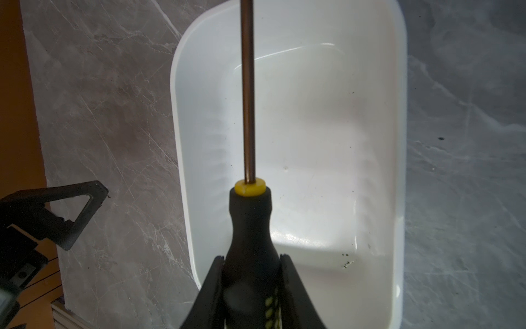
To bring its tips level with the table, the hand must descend 111 millimetres.
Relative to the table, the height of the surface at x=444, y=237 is 0 millimetres.
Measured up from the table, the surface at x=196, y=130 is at 47 millimetres.
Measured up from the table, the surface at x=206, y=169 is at 39 millimetres.
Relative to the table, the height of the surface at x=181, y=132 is 63 millimetres.
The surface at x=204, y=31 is 58 millimetres above the table.
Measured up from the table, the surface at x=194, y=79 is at 48 millimetres.
